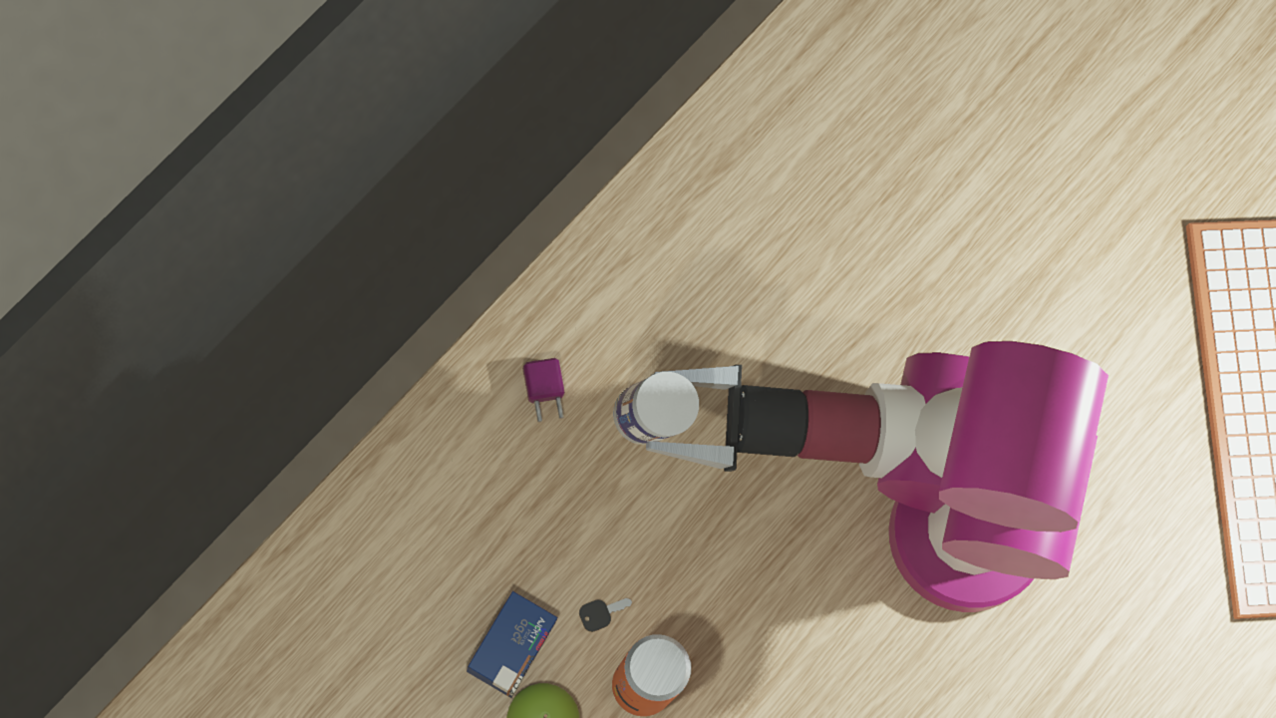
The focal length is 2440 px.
spatial distance the charger seen at (544, 384) to the box seen at (511, 644) (metres) = 0.23
estimated 3D distance, the spot at pixel (1267, 360) to the bottle seen at (656, 408) (metres) = 0.61
distance from camera to the bottle seen at (656, 408) (metres) = 1.92
the box seen at (511, 644) depth estimate (metres) = 2.04
